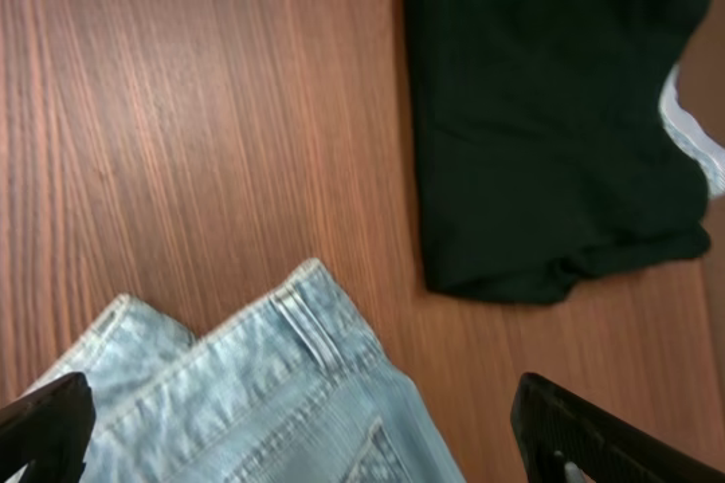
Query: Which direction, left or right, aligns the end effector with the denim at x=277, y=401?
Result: Left.
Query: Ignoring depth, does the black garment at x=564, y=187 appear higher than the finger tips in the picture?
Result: Yes.
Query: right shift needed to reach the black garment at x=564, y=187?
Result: Yes.
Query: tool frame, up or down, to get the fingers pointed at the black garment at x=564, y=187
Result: Down.
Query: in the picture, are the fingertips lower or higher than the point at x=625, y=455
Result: Higher.
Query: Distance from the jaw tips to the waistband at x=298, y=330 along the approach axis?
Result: Approximately 10.2 centimetres.
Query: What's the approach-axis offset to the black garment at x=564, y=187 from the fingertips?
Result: Approximately 20.2 centimetres.
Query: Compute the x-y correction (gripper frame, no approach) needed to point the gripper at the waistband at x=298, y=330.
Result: 0.3 centimetres to the left; 6.0 centimetres down.
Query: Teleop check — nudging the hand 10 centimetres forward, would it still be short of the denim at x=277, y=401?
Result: No.
